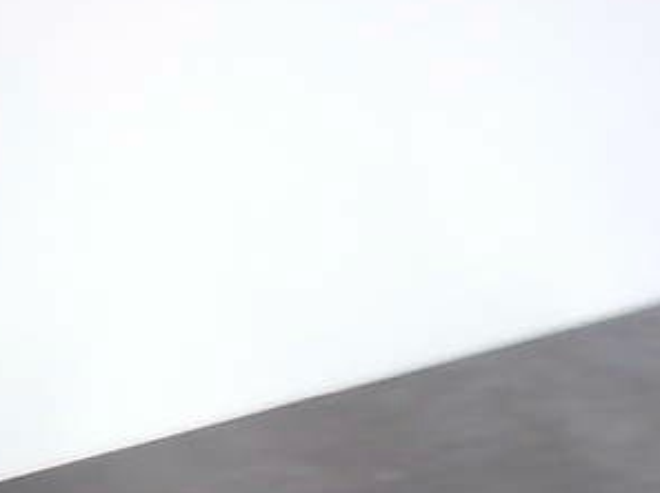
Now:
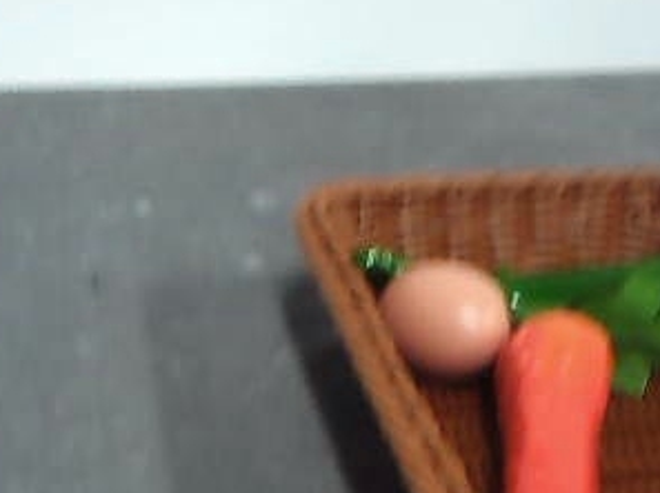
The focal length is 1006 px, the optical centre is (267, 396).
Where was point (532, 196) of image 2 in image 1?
out of view
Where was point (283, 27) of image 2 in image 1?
out of view
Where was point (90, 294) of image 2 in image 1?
out of view
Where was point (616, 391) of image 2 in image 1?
out of view
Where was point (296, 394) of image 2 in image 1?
out of view
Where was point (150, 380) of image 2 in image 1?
out of view
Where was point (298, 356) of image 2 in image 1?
out of view
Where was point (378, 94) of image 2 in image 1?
out of view
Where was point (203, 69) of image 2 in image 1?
out of view
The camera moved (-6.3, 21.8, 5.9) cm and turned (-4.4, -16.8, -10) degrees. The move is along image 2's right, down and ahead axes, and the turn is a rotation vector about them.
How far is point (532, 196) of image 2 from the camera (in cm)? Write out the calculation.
In image 1: out of view, so can't triangulate
Estimated depth: about 43.0 cm
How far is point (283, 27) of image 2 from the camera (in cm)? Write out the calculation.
In image 1: out of view, so can't triangulate
Estimated depth: about 69.8 cm
